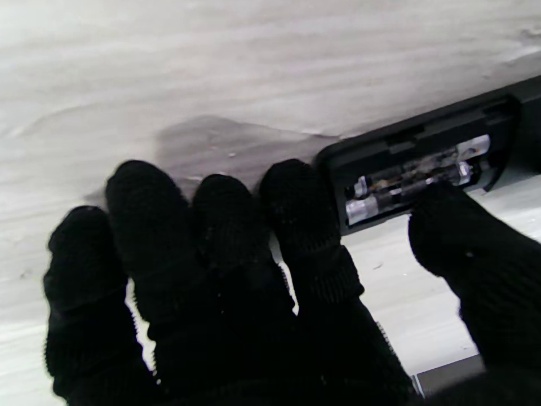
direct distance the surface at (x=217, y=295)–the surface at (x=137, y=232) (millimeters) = 23
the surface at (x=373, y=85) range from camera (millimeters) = 78
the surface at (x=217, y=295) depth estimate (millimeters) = 73
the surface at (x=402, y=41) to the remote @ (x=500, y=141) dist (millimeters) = 46
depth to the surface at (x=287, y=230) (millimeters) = 76
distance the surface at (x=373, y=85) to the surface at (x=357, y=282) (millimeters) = 52
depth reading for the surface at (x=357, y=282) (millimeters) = 81
